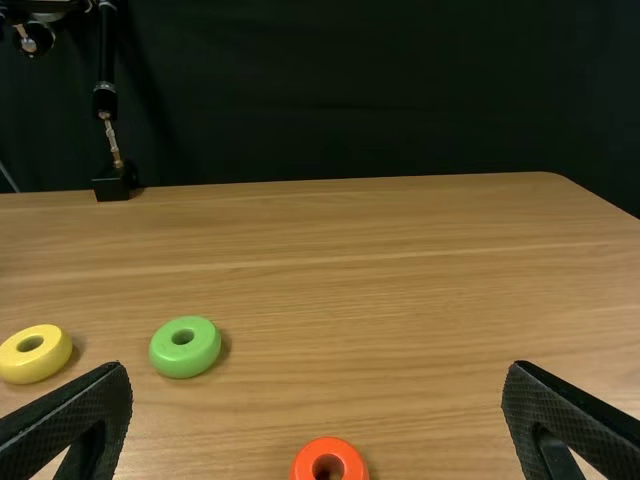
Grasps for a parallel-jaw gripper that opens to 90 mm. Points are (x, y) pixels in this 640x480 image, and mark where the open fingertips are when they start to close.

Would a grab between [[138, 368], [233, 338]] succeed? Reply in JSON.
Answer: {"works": true}

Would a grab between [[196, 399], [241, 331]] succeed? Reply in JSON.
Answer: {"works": false, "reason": "slips"}

